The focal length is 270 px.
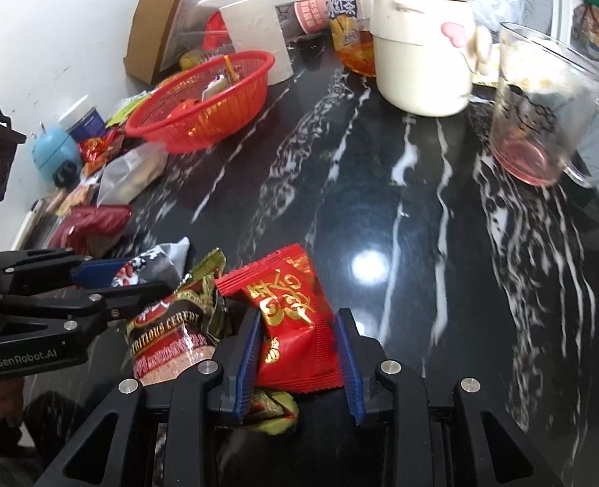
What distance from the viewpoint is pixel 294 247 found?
0.466 feet

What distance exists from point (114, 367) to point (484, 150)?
0.333m

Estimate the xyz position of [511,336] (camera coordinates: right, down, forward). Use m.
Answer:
(0.113, 0.049, 0.104)

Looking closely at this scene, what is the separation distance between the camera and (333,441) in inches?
3.98

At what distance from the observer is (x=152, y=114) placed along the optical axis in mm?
275

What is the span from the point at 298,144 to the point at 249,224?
9.0cm

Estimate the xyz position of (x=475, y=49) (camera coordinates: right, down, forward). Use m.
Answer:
(0.138, -0.153, 0.136)

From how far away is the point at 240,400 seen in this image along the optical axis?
6.6cm

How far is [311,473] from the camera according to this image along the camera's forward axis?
93 mm

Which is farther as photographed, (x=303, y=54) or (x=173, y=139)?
(x=303, y=54)

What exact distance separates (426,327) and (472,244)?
0.201 feet

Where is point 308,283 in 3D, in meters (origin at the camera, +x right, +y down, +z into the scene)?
(0.004, 0.018, 0.123)

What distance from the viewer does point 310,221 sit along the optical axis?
0.573ft

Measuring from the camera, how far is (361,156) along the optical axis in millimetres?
200

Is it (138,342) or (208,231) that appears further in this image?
(208,231)

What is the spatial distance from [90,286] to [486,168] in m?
0.299

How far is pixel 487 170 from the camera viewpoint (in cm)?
16.6

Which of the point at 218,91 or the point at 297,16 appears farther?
the point at 297,16

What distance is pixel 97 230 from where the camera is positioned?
0.188 meters

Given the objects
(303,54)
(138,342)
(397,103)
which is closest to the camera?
(138,342)

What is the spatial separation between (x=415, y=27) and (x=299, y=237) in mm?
181

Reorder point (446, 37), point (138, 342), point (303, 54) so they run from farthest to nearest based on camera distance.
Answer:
1. point (303, 54)
2. point (446, 37)
3. point (138, 342)

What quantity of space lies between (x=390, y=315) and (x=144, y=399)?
0.116 m
